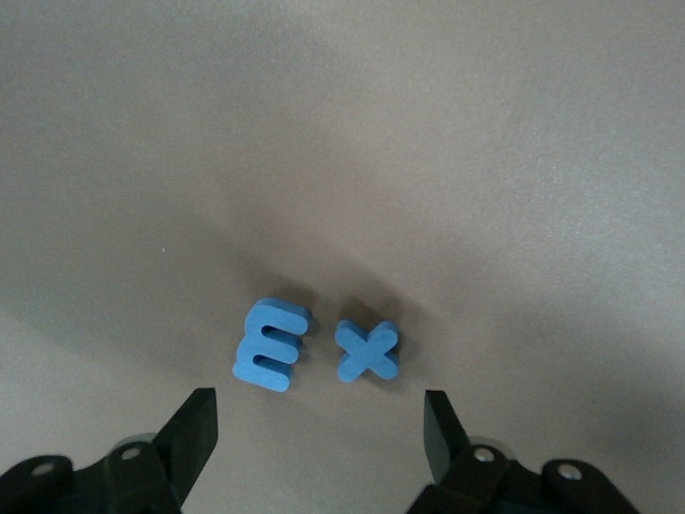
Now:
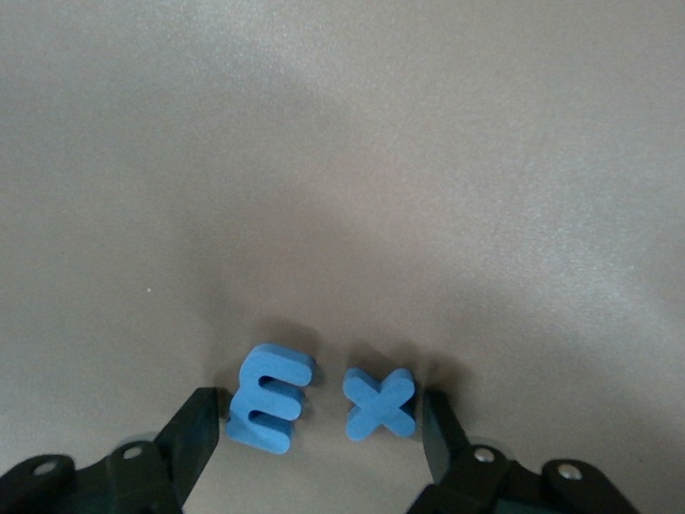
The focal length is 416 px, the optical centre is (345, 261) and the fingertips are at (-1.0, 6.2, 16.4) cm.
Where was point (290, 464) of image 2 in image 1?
[289, 400]
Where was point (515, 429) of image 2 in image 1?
[485, 376]
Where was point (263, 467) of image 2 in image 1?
[266, 403]
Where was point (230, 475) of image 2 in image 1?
[238, 409]
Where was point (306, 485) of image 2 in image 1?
[303, 418]
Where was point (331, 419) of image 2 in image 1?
[325, 363]
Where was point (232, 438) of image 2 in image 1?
[239, 377]
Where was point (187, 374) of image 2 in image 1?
[198, 325]
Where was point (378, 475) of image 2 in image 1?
[366, 412]
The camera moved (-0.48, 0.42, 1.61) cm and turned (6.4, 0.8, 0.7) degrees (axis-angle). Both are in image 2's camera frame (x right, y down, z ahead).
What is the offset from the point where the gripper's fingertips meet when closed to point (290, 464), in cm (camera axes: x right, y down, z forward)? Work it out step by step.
Same point in image 1: (289, 400)
Lens distortion: small
Without the rotation = (289, 400) rotated by (-6.4, -0.8, -0.7) degrees = (282, 455)
Disparity in y = 455 - 464 = -9 px, too small to triangulate
Estimated depth ≈ 15.3 cm
Right of the camera = (x - centre x) × depth / focal length = (290 - 345) × 15.3 / 416 = -2.0 cm
Down from the camera = (y - centre y) × depth / focal length = (464 - 261) × 15.3 / 416 = 7.5 cm
From the fingertips = (right, down, depth) - fingertips = (-2.0, 7.5, 15.3) - (-1.0, 6.2, 16.4) = (-1.0, 1.3, -1.1) cm
Between the fingers? maybe
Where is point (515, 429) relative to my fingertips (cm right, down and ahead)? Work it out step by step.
Same point in image 1: (485, 376)
Lens distortion: small
Without the rotation = (485, 376) rotated by (-6.4, -0.8, -0.7) degrees = (485, 425)
Disparity in x = 485 - 515 = -30 px
Pixels from centre = 485 - 345 = 140 px
Depth = (focal length × move right - pixels from centre × move ahead) / disparity = (416 × (-0.48) - 140 × 1.61) / (-30) = (-199.68 - 225.4) / (-30) = -425.08 / (-30) = 14.2 cm
Right of the camera = (x - centre x) × depth / focal length = (515 - 345) × 14.2 / 416 = 5.8 cm
Down from the camera = (y - centre y) × depth / focal length = (429 - 261) × 14.2 / 416 = 5.7 cm
From the fingertips = (right, down, depth) - fingertips = (5.8, 5.7, 14.2) - (-1.0, 6.2, 16.4) = (6.8, -0.5, -2.2) cm
Between the fingers? no
